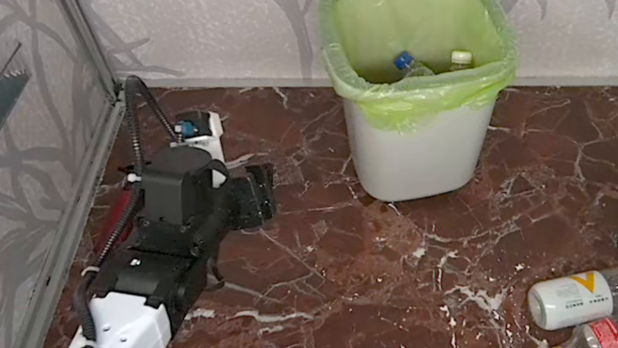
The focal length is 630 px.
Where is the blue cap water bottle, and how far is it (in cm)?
(406, 60), 106.0 cm
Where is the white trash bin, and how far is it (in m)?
(436, 157), 1.058 m
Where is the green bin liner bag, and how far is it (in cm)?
(410, 46), 108.1 cm
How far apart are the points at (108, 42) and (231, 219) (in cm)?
66.0
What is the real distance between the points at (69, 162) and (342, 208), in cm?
51.7
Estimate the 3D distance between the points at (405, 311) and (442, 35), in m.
0.449
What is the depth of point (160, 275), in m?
0.565
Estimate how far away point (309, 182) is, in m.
1.099
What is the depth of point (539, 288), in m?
0.908
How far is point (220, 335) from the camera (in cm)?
91.7
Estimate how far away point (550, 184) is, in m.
1.095
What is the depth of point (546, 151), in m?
1.146
